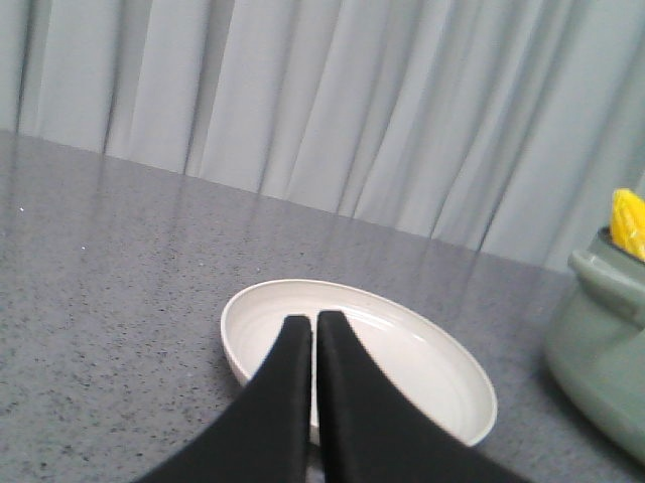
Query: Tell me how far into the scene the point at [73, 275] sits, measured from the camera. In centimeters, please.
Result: 40.2 cm
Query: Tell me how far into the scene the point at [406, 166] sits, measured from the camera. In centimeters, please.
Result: 77.1 cm
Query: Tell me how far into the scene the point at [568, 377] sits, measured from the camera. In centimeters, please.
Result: 39.0 cm
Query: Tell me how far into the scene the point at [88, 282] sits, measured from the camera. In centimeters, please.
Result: 39.7 cm
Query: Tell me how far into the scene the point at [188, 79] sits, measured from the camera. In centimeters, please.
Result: 72.7 cm
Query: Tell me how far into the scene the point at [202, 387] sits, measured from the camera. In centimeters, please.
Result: 31.2 cm
